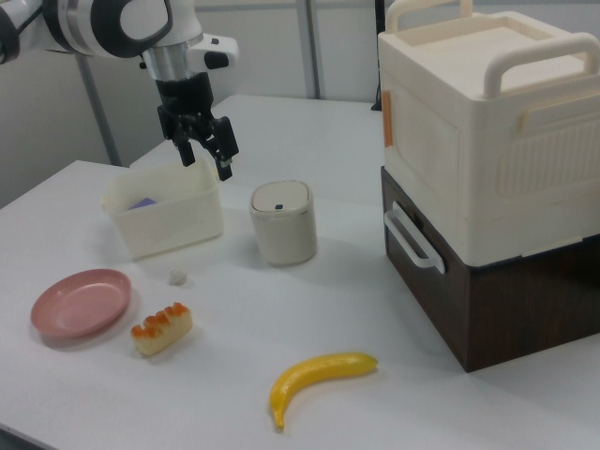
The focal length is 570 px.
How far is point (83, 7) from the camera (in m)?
0.658
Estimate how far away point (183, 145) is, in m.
0.920
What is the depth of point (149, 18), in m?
0.689
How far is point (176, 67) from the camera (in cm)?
77.2
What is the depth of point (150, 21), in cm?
69.1
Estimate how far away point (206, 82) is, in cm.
82.0
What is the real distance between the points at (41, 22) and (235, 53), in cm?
24.6
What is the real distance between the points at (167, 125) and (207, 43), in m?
0.173
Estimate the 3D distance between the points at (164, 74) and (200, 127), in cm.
9.6
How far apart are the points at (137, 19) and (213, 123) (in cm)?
18.2
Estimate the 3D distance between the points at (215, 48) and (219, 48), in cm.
0.6
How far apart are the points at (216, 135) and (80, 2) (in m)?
0.246
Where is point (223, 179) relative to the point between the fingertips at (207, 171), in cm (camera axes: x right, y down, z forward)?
3.0, 1.6, -3.6
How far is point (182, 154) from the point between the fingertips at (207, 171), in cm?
5.1
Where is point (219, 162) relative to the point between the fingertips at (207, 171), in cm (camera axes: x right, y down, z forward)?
2.7, -0.8, -5.2
